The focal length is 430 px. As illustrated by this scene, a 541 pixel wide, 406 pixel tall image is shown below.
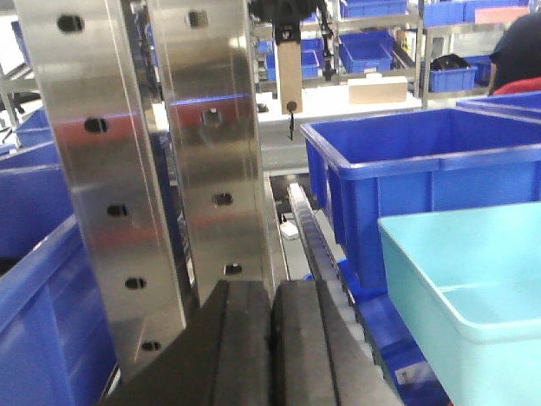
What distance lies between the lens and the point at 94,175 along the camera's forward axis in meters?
0.238

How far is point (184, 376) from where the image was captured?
7.5 centimetres

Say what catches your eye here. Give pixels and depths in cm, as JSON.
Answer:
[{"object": "blue bin", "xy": [481, 291], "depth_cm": 54.3}]

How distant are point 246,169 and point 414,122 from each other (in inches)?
27.93

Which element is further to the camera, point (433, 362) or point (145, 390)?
point (433, 362)

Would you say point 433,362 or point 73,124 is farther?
point 433,362

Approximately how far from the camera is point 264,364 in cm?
8.1

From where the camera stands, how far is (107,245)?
10.34 inches

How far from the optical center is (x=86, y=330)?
32.4 cm

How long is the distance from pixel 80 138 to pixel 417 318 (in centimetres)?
35.0

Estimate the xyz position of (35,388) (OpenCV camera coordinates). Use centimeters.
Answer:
(-15.7, 12.4, 29.0)

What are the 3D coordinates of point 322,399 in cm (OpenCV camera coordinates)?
(0.8, 3.2, 7.2)

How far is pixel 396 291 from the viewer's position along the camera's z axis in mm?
488

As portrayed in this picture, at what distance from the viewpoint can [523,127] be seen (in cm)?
68.6

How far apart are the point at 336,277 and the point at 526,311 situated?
0.234 m

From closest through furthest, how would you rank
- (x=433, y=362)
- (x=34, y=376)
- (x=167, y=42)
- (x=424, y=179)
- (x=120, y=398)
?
1. (x=120, y=398)
2. (x=167, y=42)
3. (x=34, y=376)
4. (x=433, y=362)
5. (x=424, y=179)

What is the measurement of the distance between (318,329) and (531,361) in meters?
0.294

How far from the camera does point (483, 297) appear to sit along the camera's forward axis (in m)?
0.534
